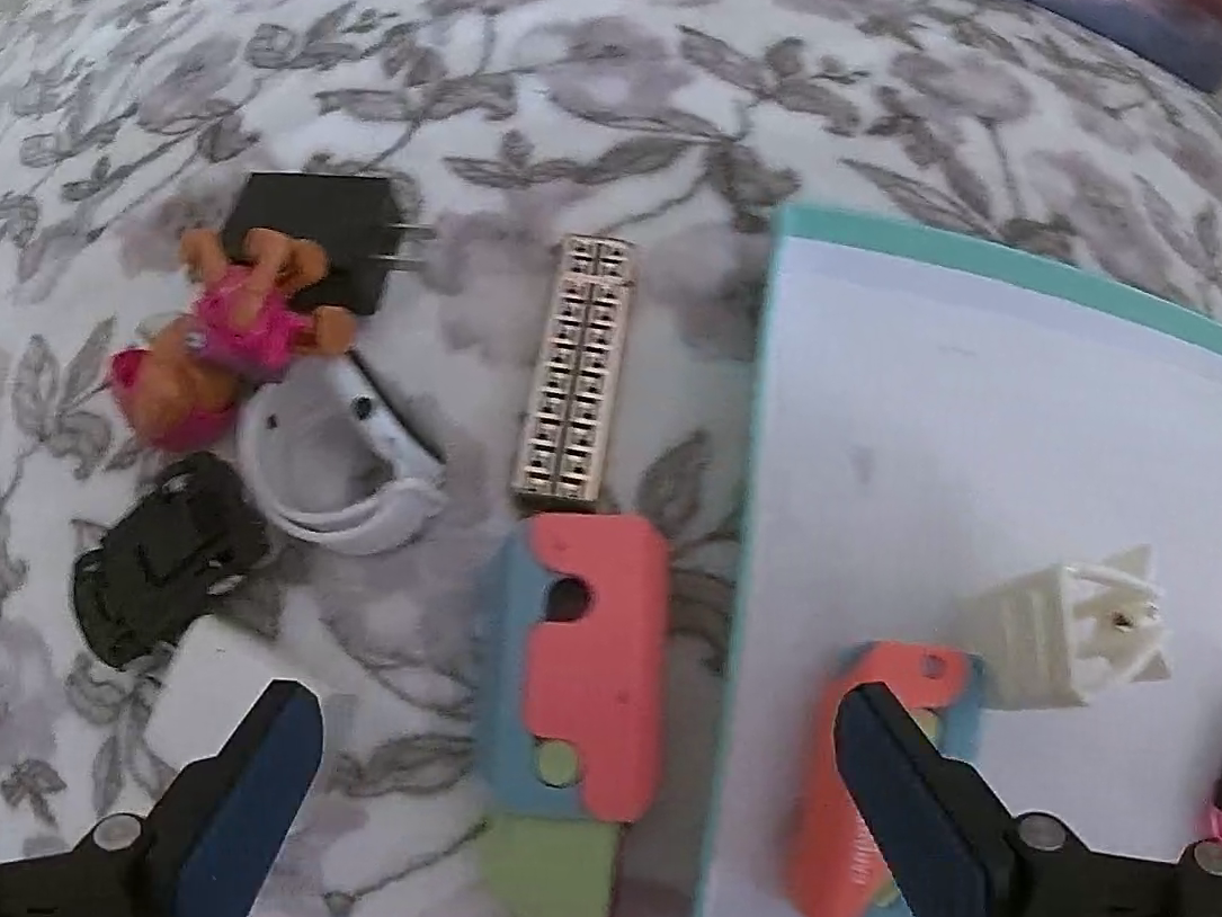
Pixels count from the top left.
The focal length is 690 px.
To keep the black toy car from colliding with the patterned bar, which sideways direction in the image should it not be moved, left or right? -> Right.
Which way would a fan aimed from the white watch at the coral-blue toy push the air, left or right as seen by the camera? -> Right.
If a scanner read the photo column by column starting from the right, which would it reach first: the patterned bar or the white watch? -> The patterned bar.
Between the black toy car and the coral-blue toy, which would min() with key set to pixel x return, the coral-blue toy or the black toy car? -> The black toy car.
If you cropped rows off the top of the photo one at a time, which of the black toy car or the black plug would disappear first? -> The black plug.
